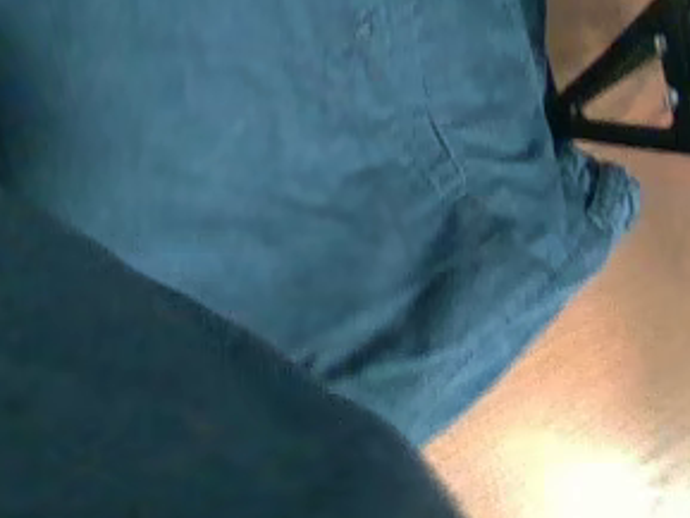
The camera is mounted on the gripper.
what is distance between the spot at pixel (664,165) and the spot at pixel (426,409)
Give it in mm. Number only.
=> 228
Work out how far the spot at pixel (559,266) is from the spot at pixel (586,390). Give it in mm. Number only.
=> 74
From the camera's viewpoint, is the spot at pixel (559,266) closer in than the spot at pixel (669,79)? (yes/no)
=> No.
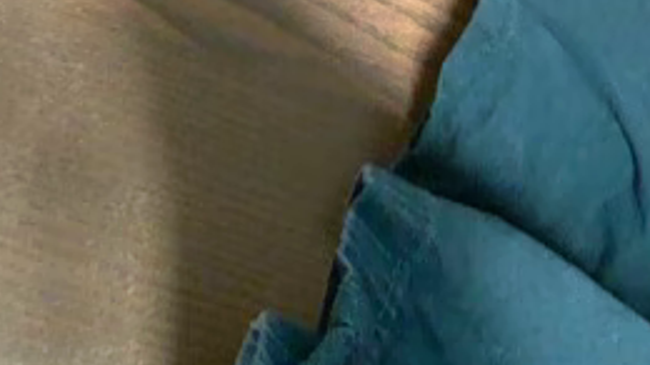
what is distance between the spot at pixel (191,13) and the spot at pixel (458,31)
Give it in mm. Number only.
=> 106
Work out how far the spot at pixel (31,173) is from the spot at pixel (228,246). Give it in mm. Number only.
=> 66
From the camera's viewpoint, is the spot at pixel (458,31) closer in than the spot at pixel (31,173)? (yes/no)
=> No.
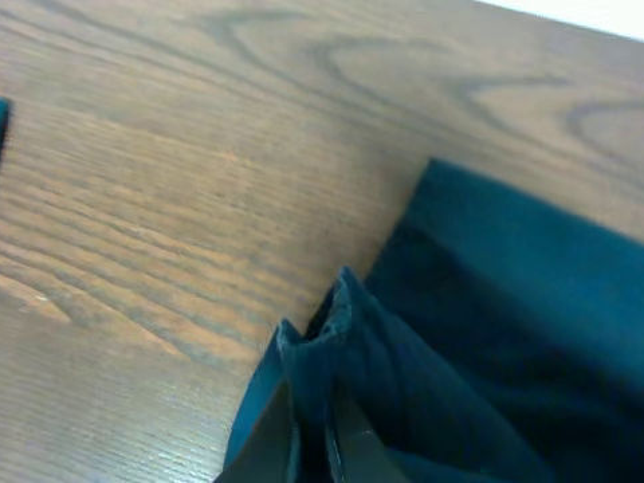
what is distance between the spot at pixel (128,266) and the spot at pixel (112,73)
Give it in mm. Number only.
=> 156
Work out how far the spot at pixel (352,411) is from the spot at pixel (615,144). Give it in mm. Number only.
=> 354
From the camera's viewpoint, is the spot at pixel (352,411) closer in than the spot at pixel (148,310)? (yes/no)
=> Yes.
